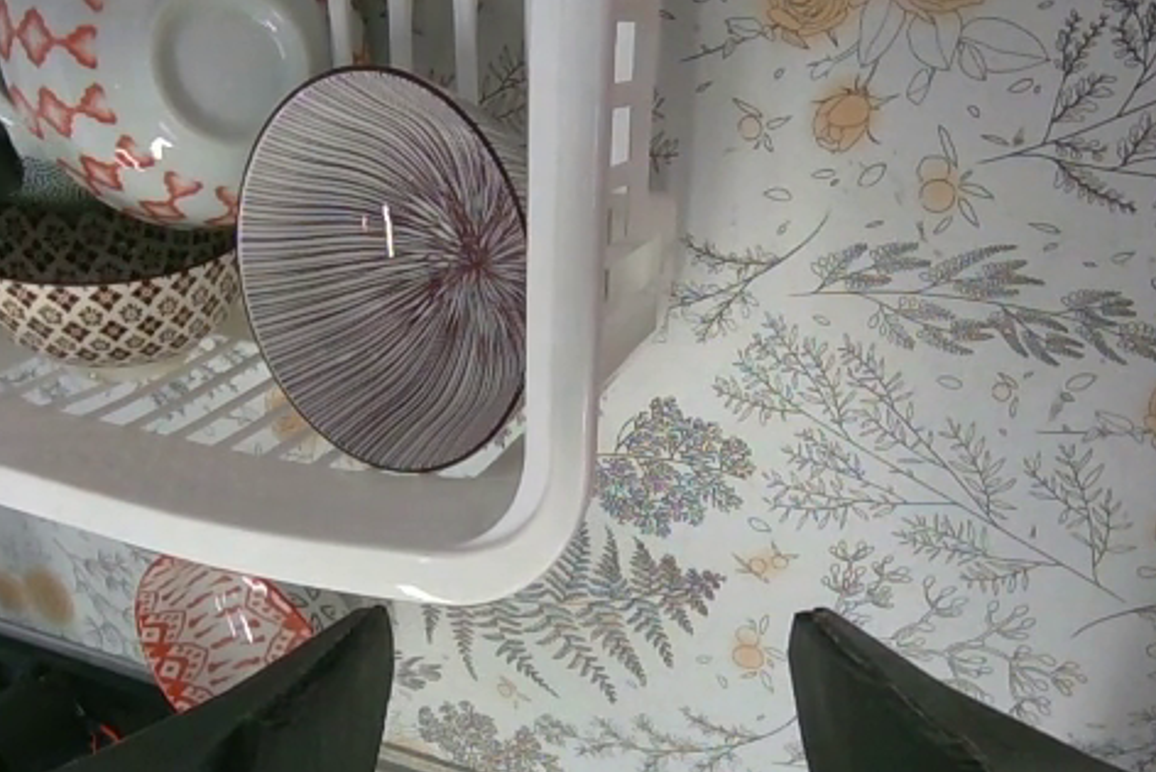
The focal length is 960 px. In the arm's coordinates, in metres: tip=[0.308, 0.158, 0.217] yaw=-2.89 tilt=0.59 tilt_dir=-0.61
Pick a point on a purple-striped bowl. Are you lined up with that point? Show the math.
Purple-striped bowl: pixel (390, 265)
Spot straight below the gripper: (842, 284)
Error right in the picture ≈ -0.139 m
Error up in the picture ≈ 0.007 m
Picture right, in the arm's axes = (cos(yaw), sin(yaw)) = (cos(-2.89), sin(-2.89)) = (-0.969, -0.249)
Picture up, in the arm's axes = (-sin(yaw), cos(yaw)) = (0.249, -0.969)
Move = error right × picture right + error up × picture up = -0.139 × (-0.969, -0.249) + 0.007 × (0.249, -0.969) = (0.136, 0.028) m
Goal = tip + move = (0.308, 0.158) + (0.136, 0.028) = (0.444, 0.186) m
Length of the move = √(0.136² + 0.028²) = 0.139 m
Lined up (within 0.02 m)? 0.139 ≥ 0.02, so no
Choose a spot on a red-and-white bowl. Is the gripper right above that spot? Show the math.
Red-and-white bowl: pixel (170, 20)
Spot straight below the gripper: (842, 284)
Error right in the picture ≈ -0.176 m
Error up in the picture ≈ 0.081 m
Picture right, in the arm's axes = (cos(yaw), sin(yaw)) = (cos(-2.89), sin(-2.89)) = (-0.969, -0.249)
Picture up, in the arm's axes = (-sin(yaw), cos(yaw)) = (0.249, -0.969)
Move = error right × picture right + error up × picture up = -0.176 × (-0.969, -0.249) + 0.081 × (0.249, -0.969) = (0.191, -0.035) m
Goal = tip + move = (0.308, 0.158) + (0.191, -0.035) = (0.499, 0.123) m
Length of the move = √(0.191² + (-0.035)²) = 0.194 m
Lined up (within 0.02 m)? 0.194 ≥ 0.02, so no
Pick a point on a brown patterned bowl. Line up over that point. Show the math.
Brown patterned bowl: pixel (74, 278)
Spot straight below the gripper: (842, 284)
Error right in the picture ≈ -0.228 m
Error up in the picture ≈ 0.006 m
Picture right, in the arm's axes = (cos(yaw), sin(yaw)) = (cos(-2.89), sin(-2.89)) = (-0.969, -0.249)
Picture up, in the arm's axes = (-sin(yaw), cos(yaw)) = (0.249, -0.969)
Move = error right × picture right + error up × picture up = -0.228 × (-0.969, -0.249) + 0.006 × (0.249, -0.969) = (0.222, 0.051) m
Goal = tip + move = (0.308, 0.158) + (0.222, 0.051) = (0.530, 0.209) m
Length of the move = √(0.222² + 0.051²) = 0.228 m
Lined up already (within 0.02 m)? 0.228 ≥ 0.02, so no
